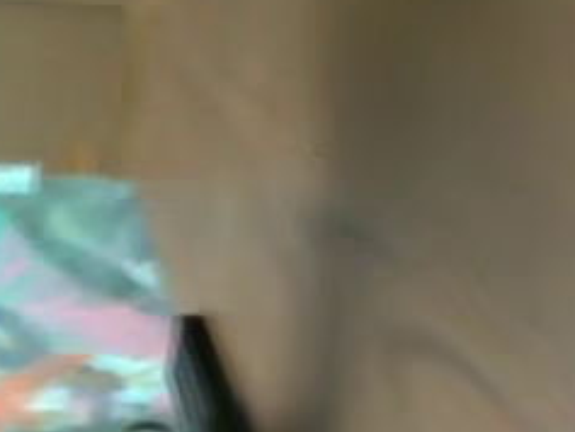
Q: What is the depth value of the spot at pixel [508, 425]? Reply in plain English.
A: In this image, the depth of the spot at pixel [508, 425] is roughly 28.2 cm.
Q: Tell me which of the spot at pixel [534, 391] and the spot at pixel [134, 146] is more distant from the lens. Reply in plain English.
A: Seen from the camera, of the spot at pixel [534, 391] and the spot at pixel [134, 146] the further one is the spot at pixel [134, 146].
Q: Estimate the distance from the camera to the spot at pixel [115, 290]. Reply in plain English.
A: Looking through the camera, the spot at pixel [115, 290] is about 103.8 cm away.
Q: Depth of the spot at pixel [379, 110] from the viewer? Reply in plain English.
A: The camera's distance to the spot at pixel [379, 110] comes out to 35.8 cm.
